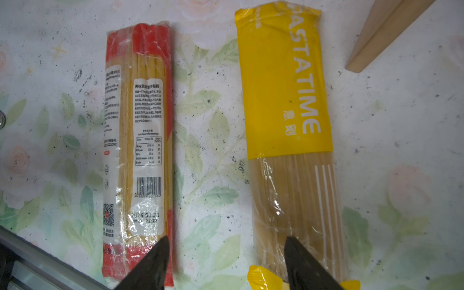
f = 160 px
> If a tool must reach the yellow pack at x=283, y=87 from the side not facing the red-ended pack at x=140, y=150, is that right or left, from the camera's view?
Right.
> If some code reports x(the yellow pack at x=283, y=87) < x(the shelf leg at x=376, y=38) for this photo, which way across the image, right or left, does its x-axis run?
Right.
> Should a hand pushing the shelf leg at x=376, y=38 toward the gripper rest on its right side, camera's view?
Yes.
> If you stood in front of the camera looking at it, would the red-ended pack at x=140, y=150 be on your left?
No.
